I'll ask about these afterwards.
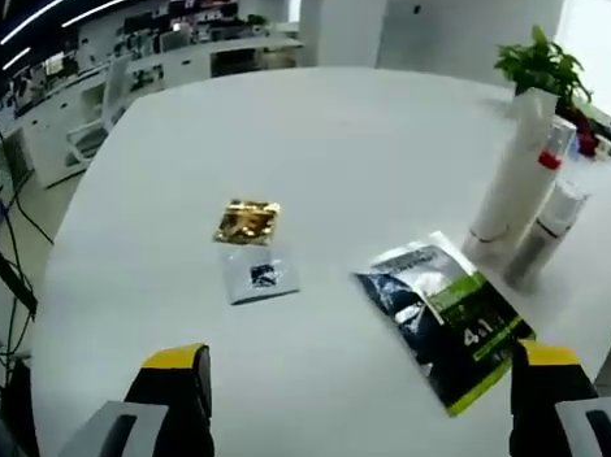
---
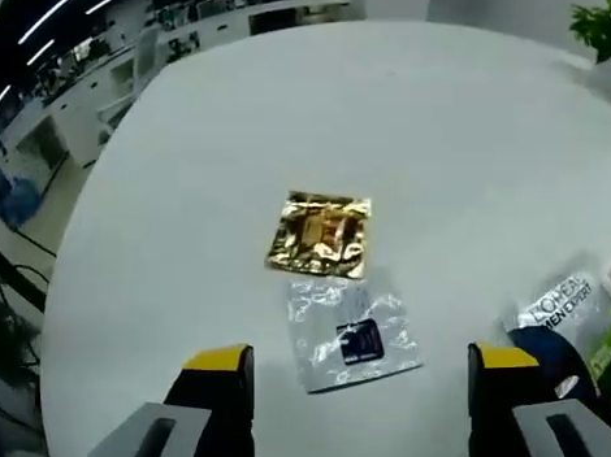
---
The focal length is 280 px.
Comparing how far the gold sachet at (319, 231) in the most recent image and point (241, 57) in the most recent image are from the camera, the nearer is the gold sachet at (319, 231) in the most recent image.
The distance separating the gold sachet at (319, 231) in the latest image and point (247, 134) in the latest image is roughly 6.3 inches.
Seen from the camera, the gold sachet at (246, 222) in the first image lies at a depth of 11.7 inches.
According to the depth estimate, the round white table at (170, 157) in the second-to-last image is 16.4 inches from the camera.
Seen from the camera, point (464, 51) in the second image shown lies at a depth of 18.0 inches.
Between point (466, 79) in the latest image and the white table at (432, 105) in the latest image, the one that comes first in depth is the white table at (432, 105) in the latest image.
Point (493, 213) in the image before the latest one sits 8.1 inches from the camera.
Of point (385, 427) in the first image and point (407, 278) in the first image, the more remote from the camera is point (407, 278) in the first image.
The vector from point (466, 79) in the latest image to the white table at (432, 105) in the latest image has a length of 5.7 inches.
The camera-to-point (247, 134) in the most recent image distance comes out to 11.1 inches.
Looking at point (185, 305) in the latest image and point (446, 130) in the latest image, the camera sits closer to point (185, 305) in the latest image.
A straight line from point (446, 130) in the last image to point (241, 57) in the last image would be 19.6 inches long.
